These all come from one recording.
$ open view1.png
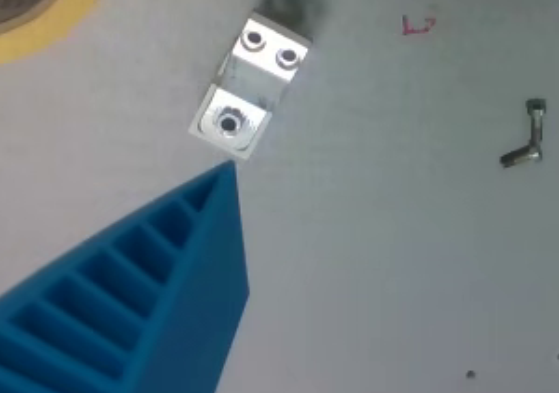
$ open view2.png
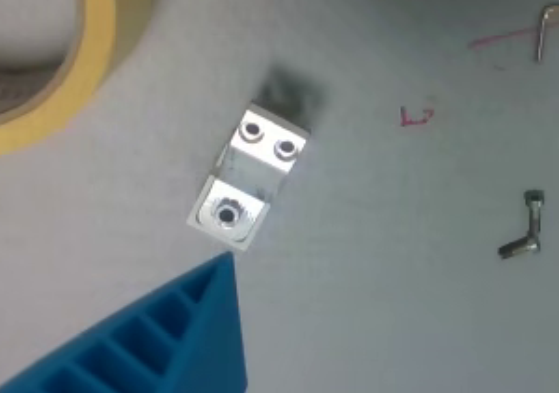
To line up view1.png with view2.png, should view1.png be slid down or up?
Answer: down
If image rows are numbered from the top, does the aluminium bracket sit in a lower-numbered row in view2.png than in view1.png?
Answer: no
